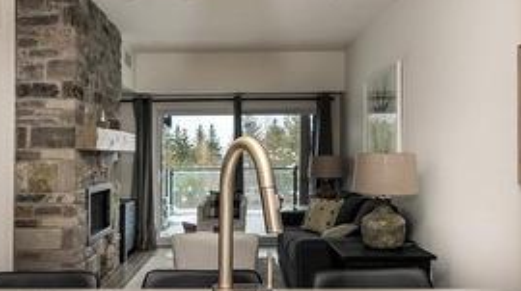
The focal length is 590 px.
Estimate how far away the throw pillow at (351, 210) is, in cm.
561.3
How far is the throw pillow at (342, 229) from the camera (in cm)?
514.1
